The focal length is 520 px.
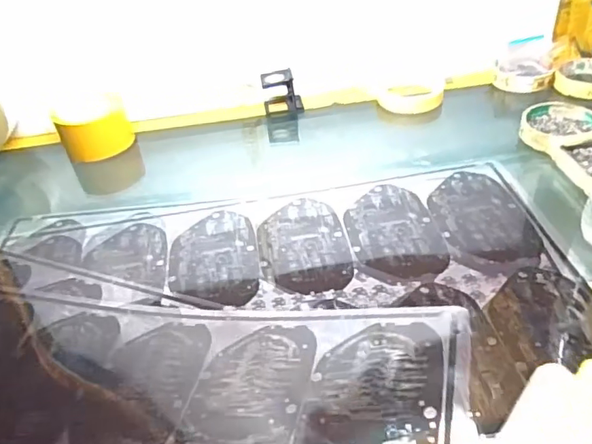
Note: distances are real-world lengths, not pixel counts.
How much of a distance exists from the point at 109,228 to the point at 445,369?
1.311ft

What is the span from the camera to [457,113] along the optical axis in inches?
31.93

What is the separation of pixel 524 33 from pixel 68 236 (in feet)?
2.335

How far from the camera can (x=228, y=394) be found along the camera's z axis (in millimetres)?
361

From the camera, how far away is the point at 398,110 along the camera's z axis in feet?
2.450

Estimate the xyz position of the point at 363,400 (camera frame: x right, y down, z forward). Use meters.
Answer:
(0.042, 0.112, 0.321)

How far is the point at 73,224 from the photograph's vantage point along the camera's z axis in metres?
0.581

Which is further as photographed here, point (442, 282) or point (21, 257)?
point (21, 257)

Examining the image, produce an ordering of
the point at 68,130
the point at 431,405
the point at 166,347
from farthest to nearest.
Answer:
the point at 68,130 → the point at 166,347 → the point at 431,405

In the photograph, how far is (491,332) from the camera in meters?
0.413

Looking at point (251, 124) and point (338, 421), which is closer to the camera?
point (338, 421)

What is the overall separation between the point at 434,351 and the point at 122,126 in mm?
547

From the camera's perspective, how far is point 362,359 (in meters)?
0.350

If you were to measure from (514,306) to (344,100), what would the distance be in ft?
1.392

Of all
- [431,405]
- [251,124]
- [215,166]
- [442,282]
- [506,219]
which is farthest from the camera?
[215,166]

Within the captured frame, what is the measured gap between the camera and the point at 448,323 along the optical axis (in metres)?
0.352

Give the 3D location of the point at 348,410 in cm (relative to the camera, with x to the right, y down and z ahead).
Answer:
(3.2, 11.7, 31.8)

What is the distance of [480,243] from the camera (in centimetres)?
49.7

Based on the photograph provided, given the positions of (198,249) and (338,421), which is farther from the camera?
(198,249)

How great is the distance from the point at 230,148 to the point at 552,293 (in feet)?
1.887

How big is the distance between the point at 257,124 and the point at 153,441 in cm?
52.2

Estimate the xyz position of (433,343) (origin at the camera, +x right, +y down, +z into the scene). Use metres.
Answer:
(0.091, 0.080, 0.342)

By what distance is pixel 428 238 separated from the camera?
20.00 inches
